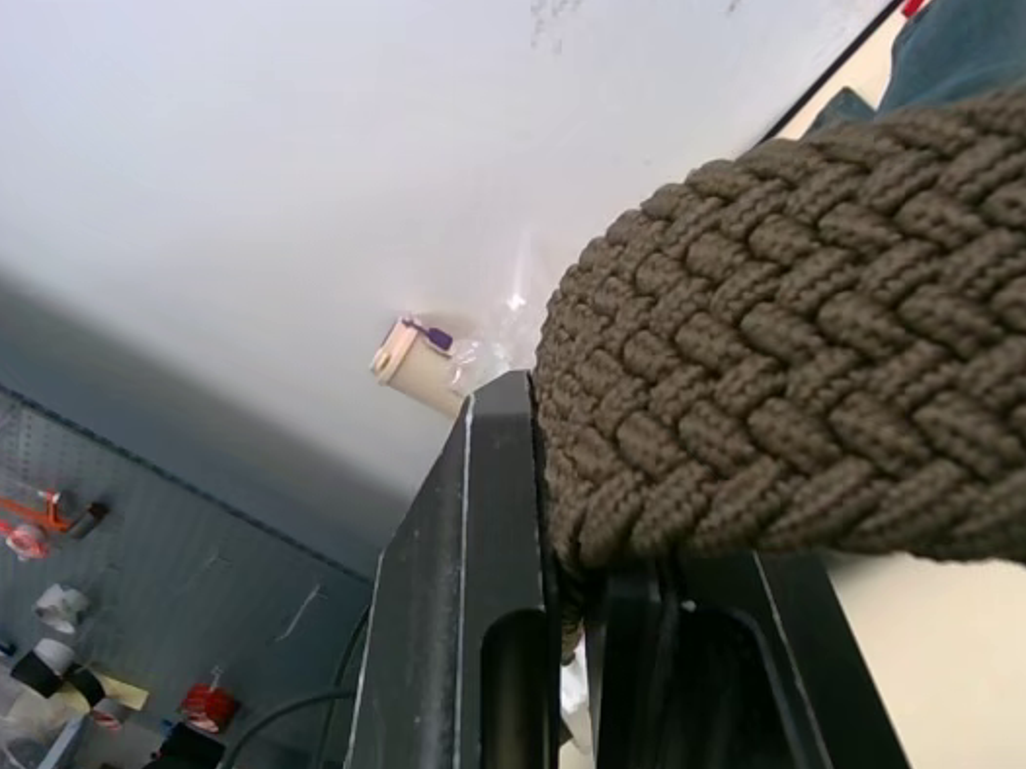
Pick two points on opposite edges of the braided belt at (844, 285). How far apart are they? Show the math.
Actual size: about 3.6 cm
Edges: (844, 125), (844, 549)
Apparent size = 549 - 125 = 424 px
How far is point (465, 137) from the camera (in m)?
0.72
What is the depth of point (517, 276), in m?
0.81
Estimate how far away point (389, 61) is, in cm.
69.3
